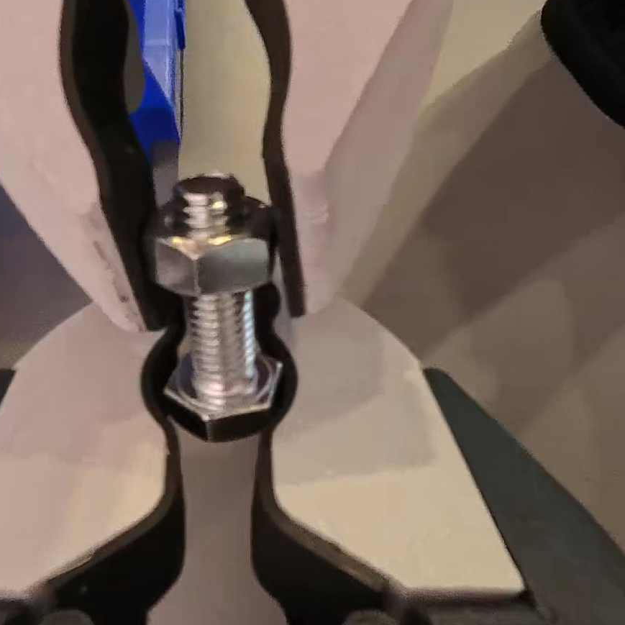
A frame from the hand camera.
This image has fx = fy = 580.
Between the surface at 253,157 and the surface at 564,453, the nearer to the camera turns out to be the surface at 564,453.
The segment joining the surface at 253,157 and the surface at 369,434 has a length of 237mm.
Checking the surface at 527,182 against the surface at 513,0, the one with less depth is the surface at 527,182.
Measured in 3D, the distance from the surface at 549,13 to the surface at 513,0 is 26mm.
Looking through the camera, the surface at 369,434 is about 84mm away.
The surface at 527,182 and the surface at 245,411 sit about 257mm from each other.
